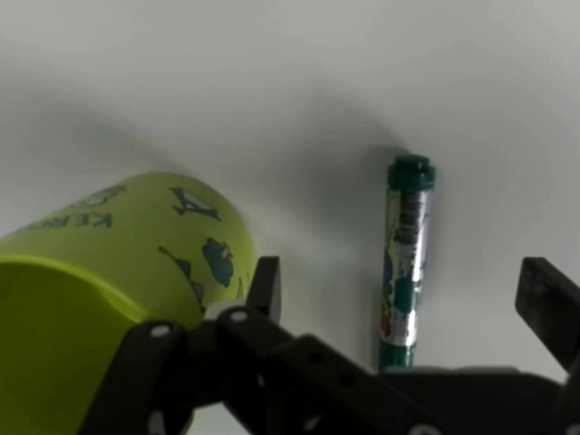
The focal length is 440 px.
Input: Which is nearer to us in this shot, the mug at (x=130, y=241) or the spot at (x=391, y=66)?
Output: the mug at (x=130, y=241)
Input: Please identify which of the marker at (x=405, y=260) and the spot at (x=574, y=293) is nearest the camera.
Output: the spot at (x=574, y=293)
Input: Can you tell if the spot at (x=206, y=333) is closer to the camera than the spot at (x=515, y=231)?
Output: yes
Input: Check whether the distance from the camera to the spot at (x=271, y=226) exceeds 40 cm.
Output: no
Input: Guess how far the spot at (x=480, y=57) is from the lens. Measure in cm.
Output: around 17.1 cm
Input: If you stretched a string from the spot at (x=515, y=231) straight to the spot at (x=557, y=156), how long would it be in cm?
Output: around 3.6 cm
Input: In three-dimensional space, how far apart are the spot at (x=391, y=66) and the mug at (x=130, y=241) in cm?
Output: around 11.9 cm
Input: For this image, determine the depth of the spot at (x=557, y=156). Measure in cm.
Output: around 17.9 cm
